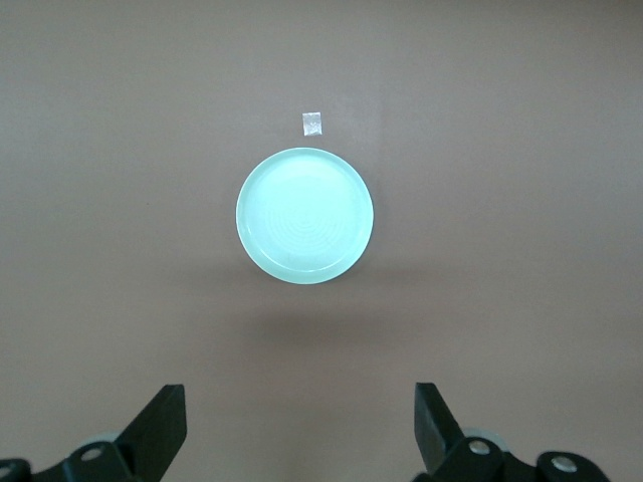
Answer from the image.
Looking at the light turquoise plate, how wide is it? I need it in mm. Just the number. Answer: 186
